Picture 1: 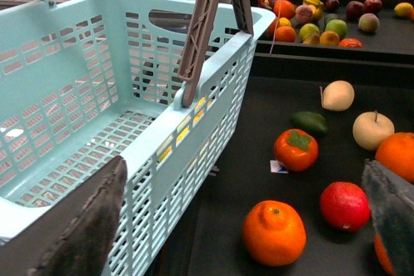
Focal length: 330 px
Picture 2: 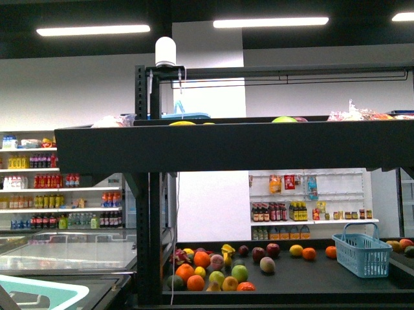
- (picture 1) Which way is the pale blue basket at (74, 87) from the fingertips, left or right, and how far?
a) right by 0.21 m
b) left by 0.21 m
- b
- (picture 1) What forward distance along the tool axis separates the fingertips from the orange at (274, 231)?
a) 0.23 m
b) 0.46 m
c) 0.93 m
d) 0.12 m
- a
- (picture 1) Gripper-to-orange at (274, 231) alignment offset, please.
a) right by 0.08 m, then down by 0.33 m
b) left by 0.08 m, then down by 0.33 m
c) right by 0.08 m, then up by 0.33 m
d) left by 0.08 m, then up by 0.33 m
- a
